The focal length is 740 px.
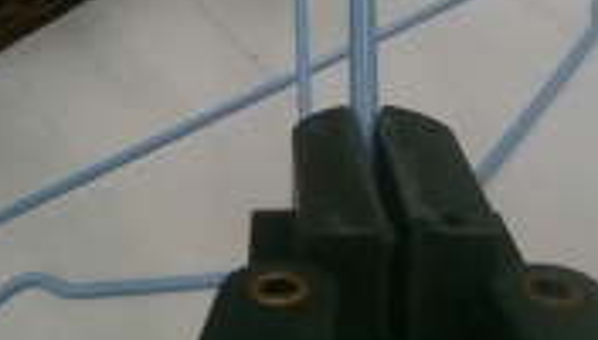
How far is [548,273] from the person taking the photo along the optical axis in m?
0.073

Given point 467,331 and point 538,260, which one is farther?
point 538,260

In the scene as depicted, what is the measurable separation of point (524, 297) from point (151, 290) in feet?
0.737

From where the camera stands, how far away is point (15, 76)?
35.5cm

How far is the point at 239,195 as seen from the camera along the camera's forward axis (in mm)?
296

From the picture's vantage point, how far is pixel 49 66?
355 mm

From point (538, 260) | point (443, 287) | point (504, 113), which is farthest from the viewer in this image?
point (504, 113)

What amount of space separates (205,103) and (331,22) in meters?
0.070

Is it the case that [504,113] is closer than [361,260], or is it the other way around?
[361,260]

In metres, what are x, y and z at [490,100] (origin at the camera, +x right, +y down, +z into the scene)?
(0.079, -0.029, 0.301)

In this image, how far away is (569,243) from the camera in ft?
0.856

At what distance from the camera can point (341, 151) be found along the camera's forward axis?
9.1cm

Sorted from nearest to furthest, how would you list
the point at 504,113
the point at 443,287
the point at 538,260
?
1. the point at 443,287
2. the point at 538,260
3. the point at 504,113

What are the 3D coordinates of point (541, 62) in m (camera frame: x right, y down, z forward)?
(0.102, -0.045, 0.307)

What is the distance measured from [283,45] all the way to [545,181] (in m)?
0.131

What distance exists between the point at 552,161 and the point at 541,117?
0.021 metres

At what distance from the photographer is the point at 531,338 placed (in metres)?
0.064

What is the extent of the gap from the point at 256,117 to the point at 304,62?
3.3cm

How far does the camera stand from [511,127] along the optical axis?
0.953 feet

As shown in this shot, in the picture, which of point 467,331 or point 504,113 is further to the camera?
point 504,113

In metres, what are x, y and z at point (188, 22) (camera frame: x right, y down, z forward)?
(-0.054, -0.072, 0.356)

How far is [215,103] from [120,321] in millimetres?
103

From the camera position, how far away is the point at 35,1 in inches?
14.11
